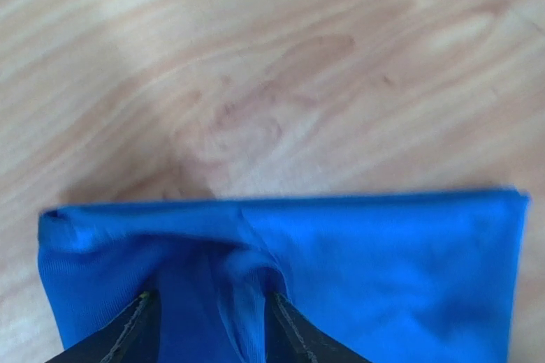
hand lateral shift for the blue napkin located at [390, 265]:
Right: 6.6 centimetres.
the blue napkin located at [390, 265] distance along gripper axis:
2.2 centimetres.
